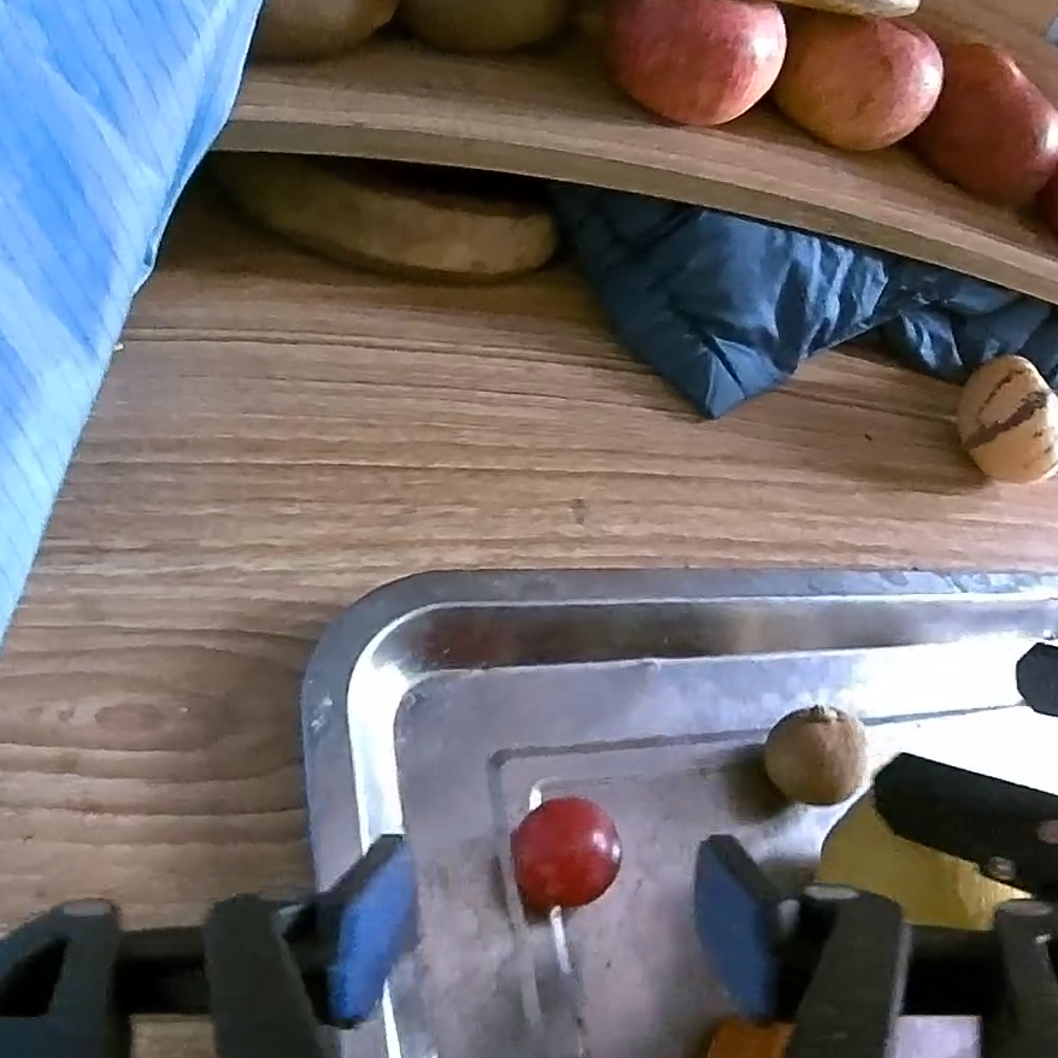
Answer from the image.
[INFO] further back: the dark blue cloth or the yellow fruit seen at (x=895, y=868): The dark blue cloth.
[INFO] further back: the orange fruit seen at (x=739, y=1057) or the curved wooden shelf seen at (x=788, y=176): The curved wooden shelf.
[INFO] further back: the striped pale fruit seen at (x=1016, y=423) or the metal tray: The striped pale fruit.
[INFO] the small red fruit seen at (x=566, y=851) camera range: 7.4 in.
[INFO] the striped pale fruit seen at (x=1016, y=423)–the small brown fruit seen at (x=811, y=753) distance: 6.7 in.
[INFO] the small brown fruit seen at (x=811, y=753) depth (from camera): 8.5 in.
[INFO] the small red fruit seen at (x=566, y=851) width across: 0.9 in.
